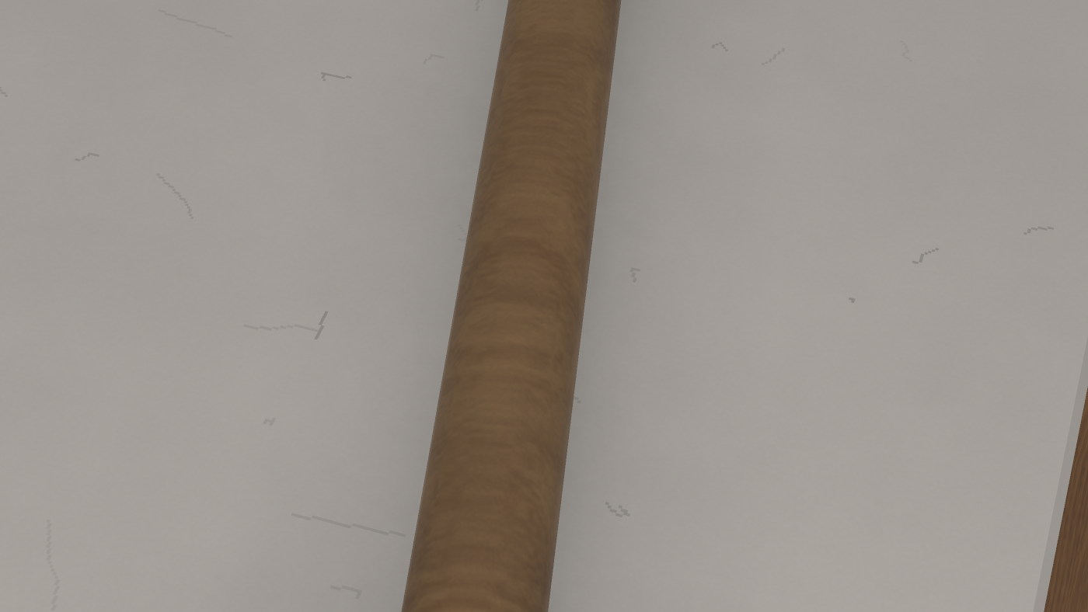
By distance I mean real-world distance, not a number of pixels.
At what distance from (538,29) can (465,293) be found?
0.238 ft

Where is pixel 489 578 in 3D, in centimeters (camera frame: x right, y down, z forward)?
(-0.9, 4.5, 35.4)

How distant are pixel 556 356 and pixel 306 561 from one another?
0.059 m

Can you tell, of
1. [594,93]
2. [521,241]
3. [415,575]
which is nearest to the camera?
[415,575]

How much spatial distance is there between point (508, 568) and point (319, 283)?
0.099 meters

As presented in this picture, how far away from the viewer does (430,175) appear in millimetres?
454

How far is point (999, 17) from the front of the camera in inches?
19.31

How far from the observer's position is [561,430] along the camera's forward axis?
1.260 feet

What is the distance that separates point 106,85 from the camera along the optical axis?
473mm

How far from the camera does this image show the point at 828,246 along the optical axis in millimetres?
441

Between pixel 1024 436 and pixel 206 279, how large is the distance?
0.545 feet

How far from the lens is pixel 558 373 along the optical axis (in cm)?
39.0

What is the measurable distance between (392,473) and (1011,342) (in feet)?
0.414

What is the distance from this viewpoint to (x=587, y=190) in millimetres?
424

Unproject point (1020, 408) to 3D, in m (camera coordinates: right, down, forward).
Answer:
(0.092, 0.020, 0.412)

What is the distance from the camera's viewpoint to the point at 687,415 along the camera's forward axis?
0.411 meters

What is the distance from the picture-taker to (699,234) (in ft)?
1.454

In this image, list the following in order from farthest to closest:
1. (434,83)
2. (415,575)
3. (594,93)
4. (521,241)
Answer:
(434,83) > (594,93) > (521,241) > (415,575)

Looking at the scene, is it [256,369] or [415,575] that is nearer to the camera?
[415,575]

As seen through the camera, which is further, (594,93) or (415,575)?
(594,93)

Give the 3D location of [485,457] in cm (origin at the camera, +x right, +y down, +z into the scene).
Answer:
(-1.0, 2.7, 37.1)

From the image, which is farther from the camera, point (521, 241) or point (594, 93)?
point (594, 93)
